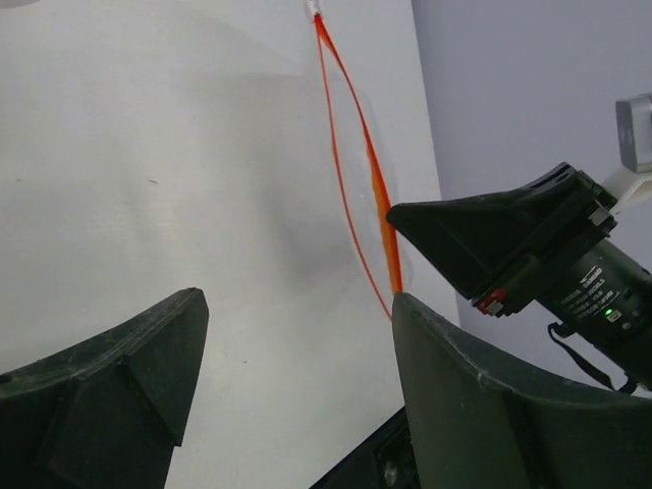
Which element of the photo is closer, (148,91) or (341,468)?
(148,91)

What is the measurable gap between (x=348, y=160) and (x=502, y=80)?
0.377 metres

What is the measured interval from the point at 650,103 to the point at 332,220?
0.329 metres

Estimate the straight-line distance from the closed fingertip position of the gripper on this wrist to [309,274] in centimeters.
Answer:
32.3

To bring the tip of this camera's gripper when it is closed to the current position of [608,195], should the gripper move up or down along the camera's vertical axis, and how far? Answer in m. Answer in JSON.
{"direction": "up", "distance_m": 0.046}

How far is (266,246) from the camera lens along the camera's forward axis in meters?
0.424

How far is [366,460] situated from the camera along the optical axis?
1.686ft

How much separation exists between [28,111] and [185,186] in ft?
0.393

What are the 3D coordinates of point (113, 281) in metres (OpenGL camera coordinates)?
(-0.145, -0.025, -0.296)

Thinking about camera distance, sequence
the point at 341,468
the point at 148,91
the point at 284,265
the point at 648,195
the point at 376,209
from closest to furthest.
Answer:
1. the point at 648,195
2. the point at 148,91
3. the point at 284,265
4. the point at 341,468
5. the point at 376,209

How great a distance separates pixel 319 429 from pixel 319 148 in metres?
0.309

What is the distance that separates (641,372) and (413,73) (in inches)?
25.05

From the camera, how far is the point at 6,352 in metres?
0.239

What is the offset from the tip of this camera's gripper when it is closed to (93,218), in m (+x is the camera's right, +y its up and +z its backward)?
(-0.146, 0.036, -0.141)

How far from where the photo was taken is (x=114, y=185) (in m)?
0.305

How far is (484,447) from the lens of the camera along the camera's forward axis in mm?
67

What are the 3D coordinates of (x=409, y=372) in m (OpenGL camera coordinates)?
(0.022, -0.035, -0.121)

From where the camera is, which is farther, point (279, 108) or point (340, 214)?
point (340, 214)

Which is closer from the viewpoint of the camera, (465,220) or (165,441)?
(165,441)

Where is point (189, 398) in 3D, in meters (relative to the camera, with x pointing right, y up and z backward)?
(-0.041, -0.046, -0.129)

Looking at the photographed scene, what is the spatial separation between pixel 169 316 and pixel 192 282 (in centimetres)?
24.7

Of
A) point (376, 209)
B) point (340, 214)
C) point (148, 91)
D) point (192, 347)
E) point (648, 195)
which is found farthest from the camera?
point (376, 209)

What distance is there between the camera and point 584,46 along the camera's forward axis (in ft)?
2.282

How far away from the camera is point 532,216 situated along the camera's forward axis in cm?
26.9

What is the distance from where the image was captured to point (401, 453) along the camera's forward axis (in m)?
0.561

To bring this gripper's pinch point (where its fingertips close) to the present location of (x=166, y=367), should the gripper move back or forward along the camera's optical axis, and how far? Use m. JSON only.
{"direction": "back", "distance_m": 0.041}

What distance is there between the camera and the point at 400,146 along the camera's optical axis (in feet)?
2.306
